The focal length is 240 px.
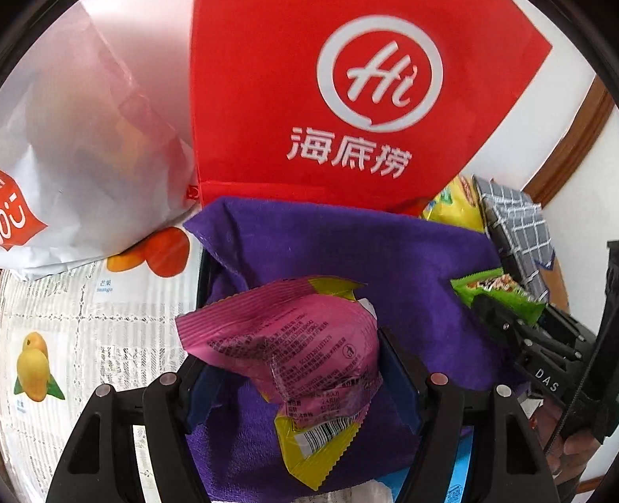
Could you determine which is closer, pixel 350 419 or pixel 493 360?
pixel 350 419

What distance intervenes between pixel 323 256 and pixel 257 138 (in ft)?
0.374

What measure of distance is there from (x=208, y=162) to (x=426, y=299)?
0.227m

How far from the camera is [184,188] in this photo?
0.195 meters

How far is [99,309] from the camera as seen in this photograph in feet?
0.448

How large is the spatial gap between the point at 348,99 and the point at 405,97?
39 mm

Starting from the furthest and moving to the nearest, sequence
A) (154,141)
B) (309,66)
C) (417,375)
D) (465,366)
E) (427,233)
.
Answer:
(427,233)
(465,366)
(154,141)
(309,66)
(417,375)

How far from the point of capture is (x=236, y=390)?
0.135 m

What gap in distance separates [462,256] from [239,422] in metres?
0.287

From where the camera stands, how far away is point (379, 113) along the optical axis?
139mm

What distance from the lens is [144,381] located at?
0.124m

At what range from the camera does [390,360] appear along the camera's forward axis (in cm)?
8.5

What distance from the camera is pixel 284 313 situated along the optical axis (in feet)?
0.288

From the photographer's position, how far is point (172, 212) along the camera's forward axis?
0.187m

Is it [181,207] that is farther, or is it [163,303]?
[181,207]

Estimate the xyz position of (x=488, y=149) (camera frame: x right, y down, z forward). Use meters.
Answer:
(0.320, -0.188, 0.319)

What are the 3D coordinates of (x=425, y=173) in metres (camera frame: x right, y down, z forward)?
(0.101, -0.069, 0.187)
